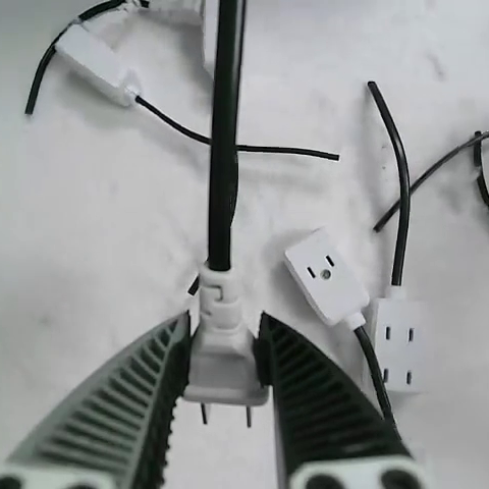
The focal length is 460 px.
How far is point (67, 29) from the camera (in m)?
0.300
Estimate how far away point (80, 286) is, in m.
0.293
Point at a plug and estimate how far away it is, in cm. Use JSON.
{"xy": [335, 294], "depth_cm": 26.2}
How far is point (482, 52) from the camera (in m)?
0.273
